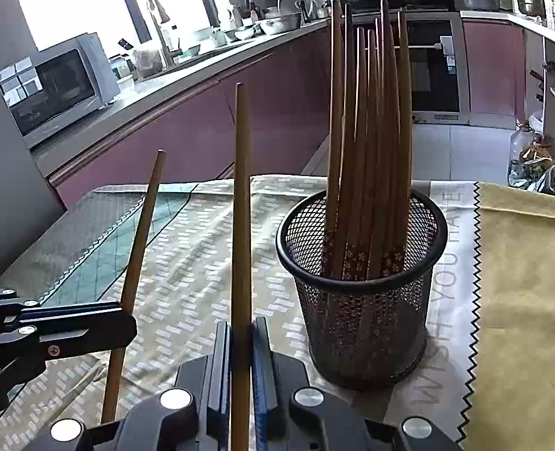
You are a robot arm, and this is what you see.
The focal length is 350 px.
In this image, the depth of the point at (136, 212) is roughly 18.6 in.
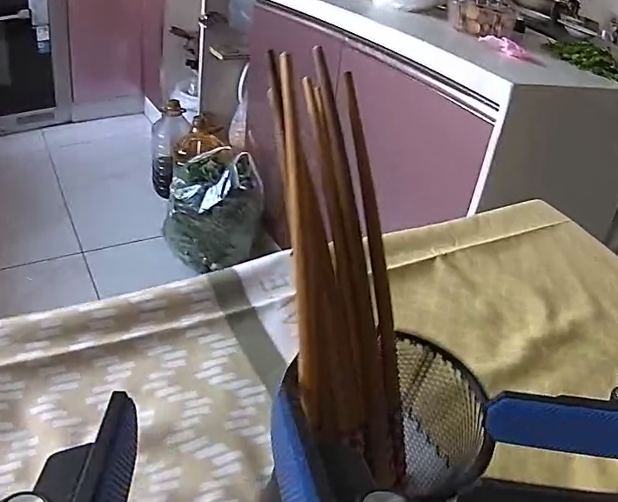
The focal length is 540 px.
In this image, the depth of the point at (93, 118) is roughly 91.3 in.
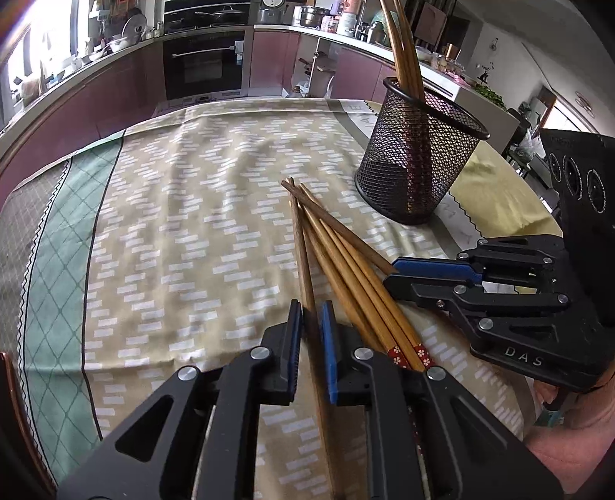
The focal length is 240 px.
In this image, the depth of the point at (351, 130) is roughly 10.5 in.
